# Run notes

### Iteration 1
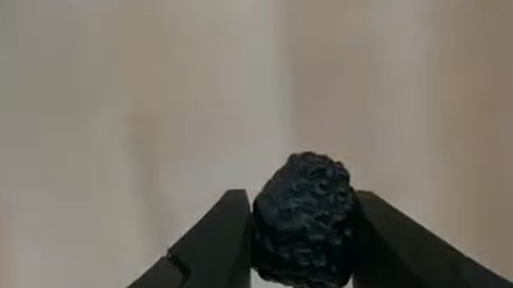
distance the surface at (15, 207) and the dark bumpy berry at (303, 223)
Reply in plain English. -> It's about 0.128 meters.

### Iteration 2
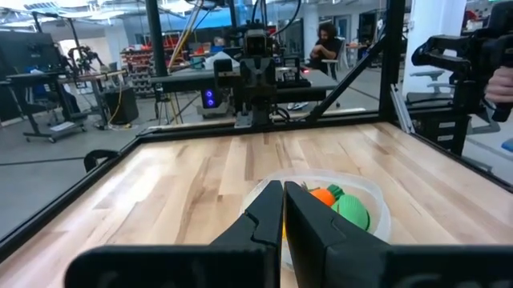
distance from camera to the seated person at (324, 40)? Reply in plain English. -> It's roughly 3.381 meters from the lens.
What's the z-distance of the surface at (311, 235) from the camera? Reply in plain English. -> 0.066 meters from the camera.
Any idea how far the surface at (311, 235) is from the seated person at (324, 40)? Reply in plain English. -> My estimate is 3.703 meters.
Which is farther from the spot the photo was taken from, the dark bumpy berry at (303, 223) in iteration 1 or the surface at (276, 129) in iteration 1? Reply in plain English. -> The surface at (276, 129) in iteration 1 is further.
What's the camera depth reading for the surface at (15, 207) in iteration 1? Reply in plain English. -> Roughly 0.182 meters.
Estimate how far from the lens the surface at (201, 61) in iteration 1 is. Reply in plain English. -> 0.183 meters, roughly.
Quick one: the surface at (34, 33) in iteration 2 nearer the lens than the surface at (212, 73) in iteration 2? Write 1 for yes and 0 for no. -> 0
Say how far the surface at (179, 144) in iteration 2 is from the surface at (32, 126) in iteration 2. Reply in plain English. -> About 3.999 meters apart.
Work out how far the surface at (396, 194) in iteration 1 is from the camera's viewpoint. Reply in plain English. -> It's roughly 0.200 meters from the lens.
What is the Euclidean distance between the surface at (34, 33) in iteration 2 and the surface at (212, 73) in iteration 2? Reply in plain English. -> My estimate is 3.687 meters.
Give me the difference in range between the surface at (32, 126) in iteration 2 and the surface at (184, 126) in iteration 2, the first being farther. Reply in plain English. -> Looks like 2.680 meters.
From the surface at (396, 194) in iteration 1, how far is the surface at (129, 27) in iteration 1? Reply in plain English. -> Straight line: 0.117 meters.
